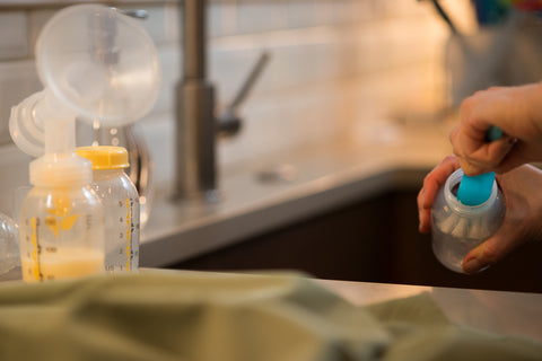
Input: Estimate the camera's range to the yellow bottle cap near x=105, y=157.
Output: 0.964 m
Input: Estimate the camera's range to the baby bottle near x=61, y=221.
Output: 0.897 m
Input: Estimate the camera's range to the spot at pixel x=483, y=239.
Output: 1.052 m
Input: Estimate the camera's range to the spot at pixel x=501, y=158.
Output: 0.954 m
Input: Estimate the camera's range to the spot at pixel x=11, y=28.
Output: 1.286 m
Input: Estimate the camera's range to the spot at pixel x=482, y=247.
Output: 1.051 m
